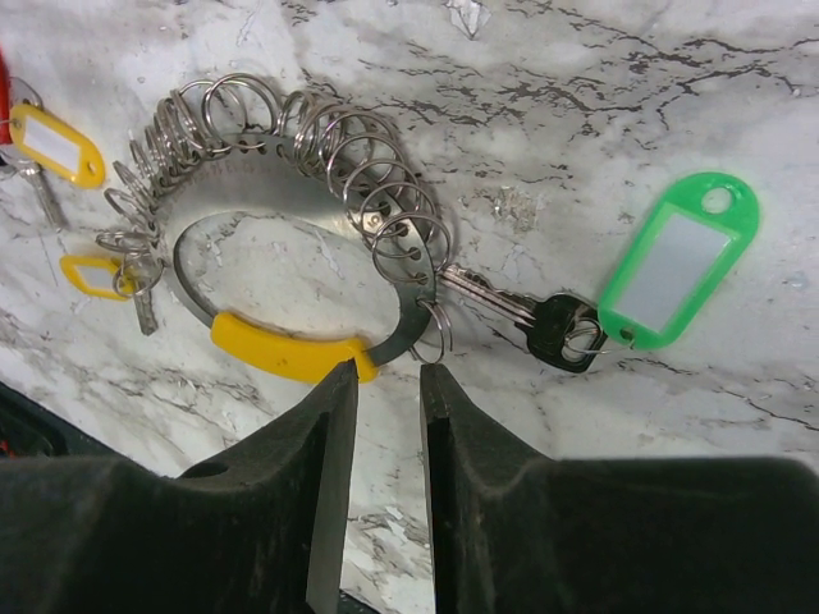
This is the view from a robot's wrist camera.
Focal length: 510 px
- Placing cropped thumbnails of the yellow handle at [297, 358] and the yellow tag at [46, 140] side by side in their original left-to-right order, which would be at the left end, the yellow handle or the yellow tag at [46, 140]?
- the yellow tag
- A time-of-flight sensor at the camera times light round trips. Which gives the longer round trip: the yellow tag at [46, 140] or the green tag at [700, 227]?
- the yellow tag
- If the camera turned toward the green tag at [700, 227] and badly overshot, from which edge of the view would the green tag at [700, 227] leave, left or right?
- left
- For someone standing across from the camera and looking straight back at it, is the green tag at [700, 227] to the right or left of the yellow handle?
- left
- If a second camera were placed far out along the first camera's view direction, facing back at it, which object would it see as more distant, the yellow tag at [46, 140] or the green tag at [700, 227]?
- the green tag
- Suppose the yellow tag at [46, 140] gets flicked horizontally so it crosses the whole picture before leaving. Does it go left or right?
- right
